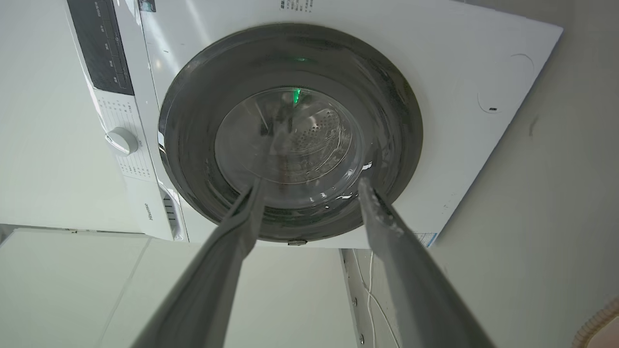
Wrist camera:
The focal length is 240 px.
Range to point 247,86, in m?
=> Somewhere near 0.363 m.
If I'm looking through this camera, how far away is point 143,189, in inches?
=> Maybe 20.9 in.
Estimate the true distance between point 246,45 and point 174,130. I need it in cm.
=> About 18.5 cm apart.
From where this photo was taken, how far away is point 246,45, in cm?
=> Close to 32.9 cm.
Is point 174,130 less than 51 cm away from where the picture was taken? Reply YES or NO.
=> YES
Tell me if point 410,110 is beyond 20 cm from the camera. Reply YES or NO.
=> YES
